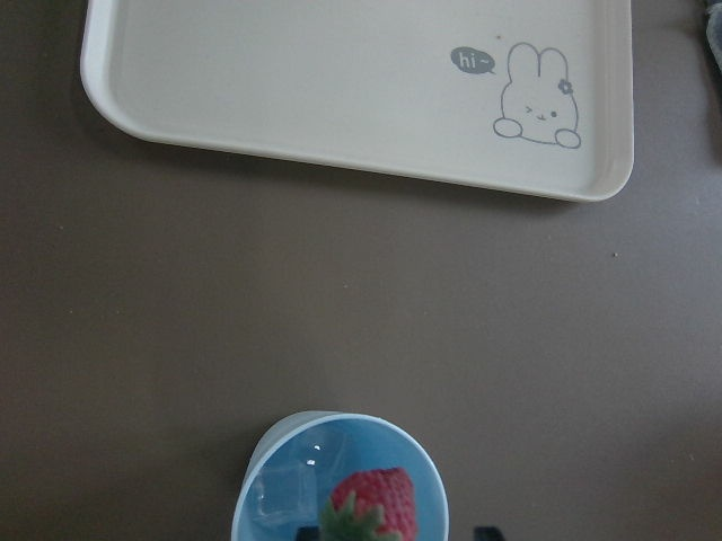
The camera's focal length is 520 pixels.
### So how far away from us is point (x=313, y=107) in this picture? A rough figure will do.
279 mm

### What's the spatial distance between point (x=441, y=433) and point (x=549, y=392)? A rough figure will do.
70 mm

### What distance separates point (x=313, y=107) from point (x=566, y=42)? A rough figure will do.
172 mm

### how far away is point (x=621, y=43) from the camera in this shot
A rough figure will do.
330 mm

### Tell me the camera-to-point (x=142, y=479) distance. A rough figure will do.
237 mm

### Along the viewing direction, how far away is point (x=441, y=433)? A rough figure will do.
278 mm

